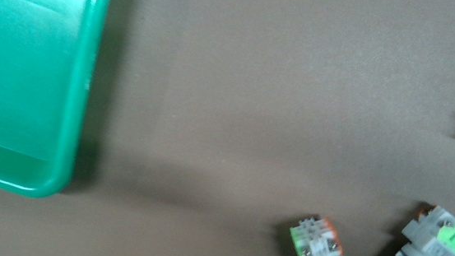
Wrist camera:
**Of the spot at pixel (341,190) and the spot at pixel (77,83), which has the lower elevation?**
The one that's lower is the spot at pixel (341,190).

